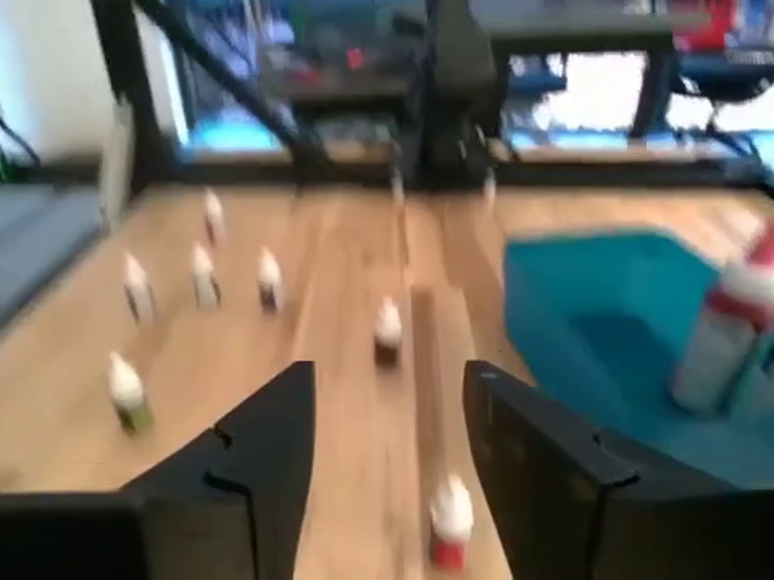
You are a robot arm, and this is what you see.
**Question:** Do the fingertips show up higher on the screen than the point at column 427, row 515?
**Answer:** yes

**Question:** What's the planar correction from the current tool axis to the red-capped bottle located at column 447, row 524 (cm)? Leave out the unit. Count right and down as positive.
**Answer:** [+3.2, +11.7]

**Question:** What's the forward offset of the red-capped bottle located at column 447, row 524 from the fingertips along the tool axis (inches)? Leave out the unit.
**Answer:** 3.1

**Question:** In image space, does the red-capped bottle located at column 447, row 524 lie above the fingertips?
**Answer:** no

